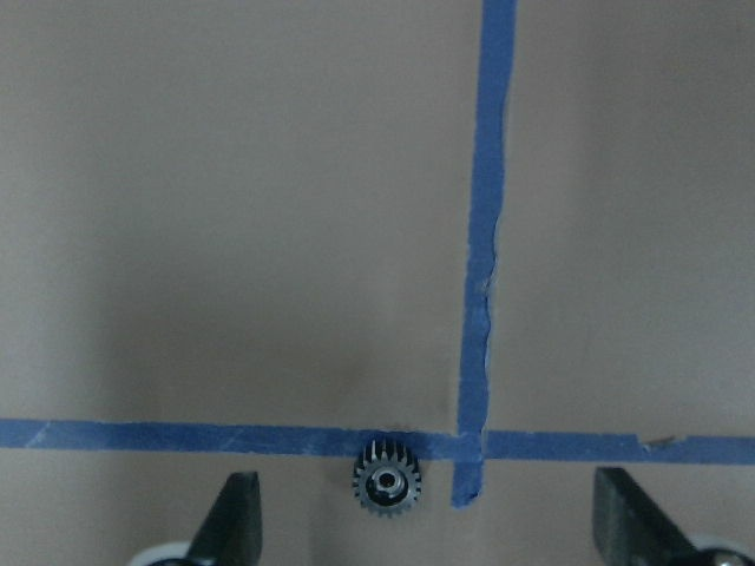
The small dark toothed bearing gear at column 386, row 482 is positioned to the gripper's left.
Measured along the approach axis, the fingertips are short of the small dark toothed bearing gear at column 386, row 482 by 0.5 in.
